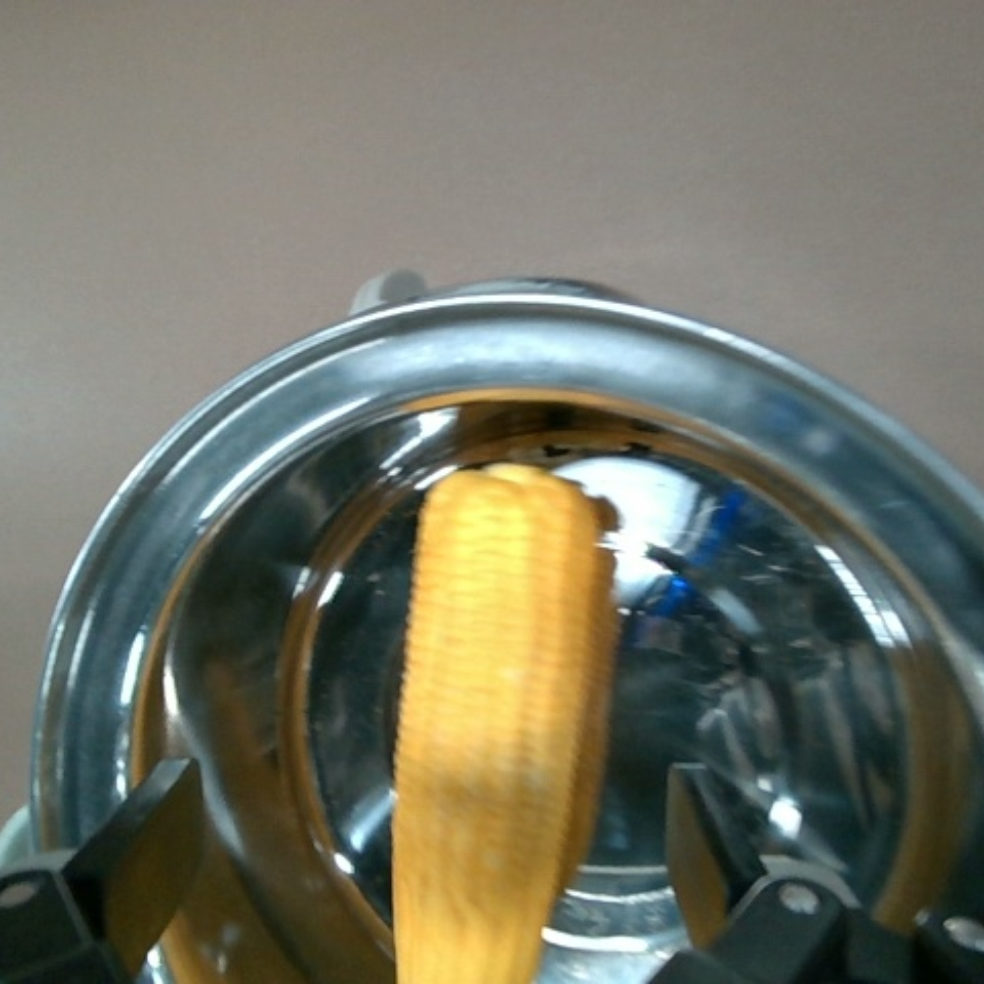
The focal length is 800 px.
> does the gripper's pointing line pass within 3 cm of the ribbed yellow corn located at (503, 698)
Yes
